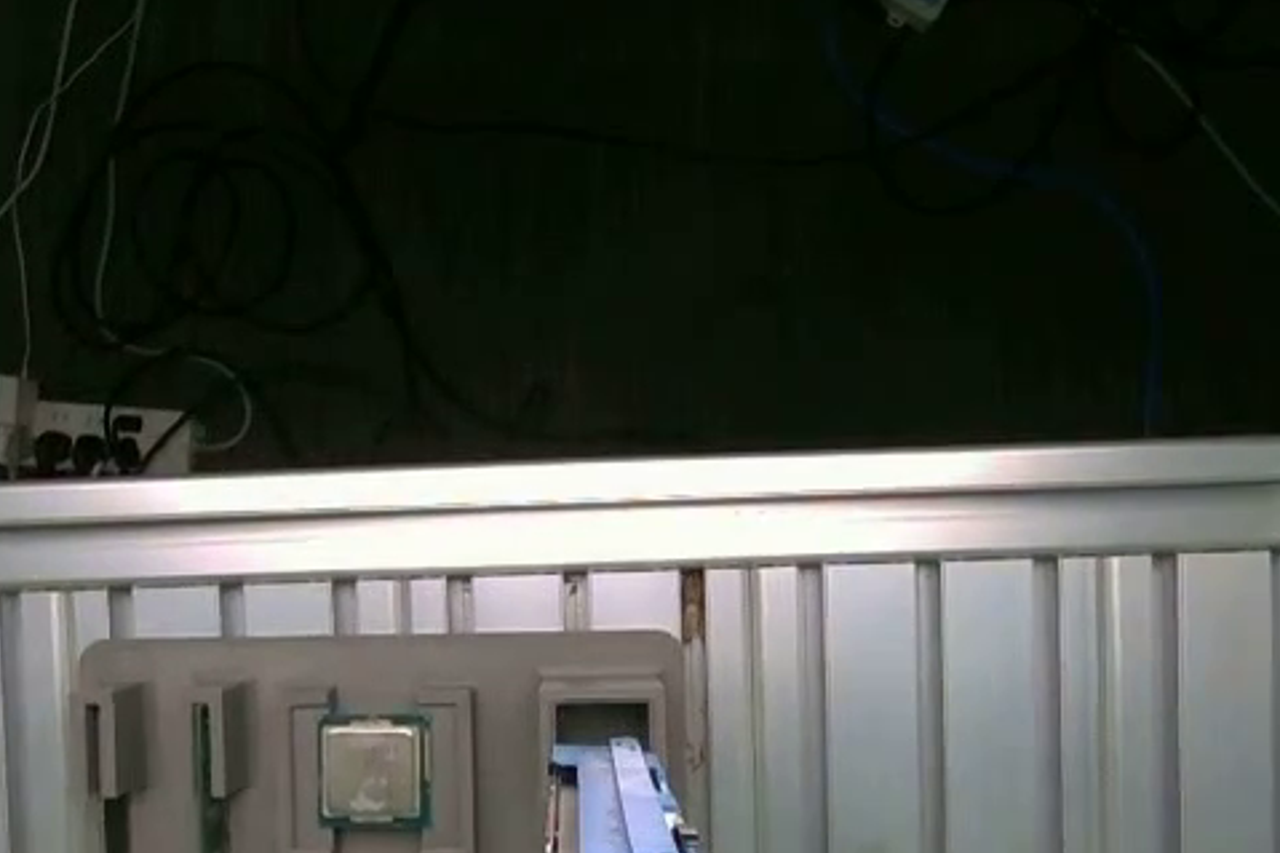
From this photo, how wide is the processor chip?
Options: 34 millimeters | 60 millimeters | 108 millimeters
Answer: 34 millimeters
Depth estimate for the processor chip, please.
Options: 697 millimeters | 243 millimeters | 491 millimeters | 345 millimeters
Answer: 345 millimeters
